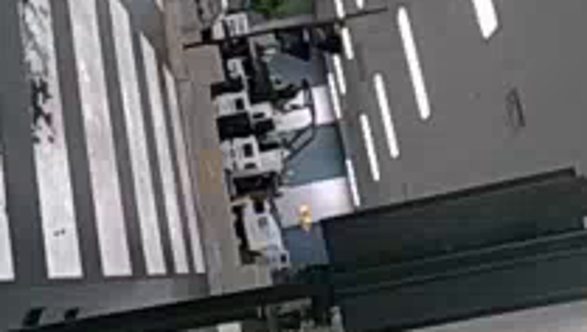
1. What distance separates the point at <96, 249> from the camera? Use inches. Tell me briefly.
From the lens, the point at <96, 249> is about 126 in away.
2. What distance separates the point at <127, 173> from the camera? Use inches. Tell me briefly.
From the lens, the point at <127, 173> is about 162 in away.
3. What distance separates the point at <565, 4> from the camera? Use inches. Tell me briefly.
From the lens, the point at <565, 4> is about 132 in away.
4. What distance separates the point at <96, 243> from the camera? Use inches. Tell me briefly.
From the lens, the point at <96, 243> is about 127 in away.
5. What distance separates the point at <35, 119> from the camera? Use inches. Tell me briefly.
From the lens, the point at <35, 119> is about 106 in away.
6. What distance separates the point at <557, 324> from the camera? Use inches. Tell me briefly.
From the lens, the point at <557, 324> is about 88 in away.
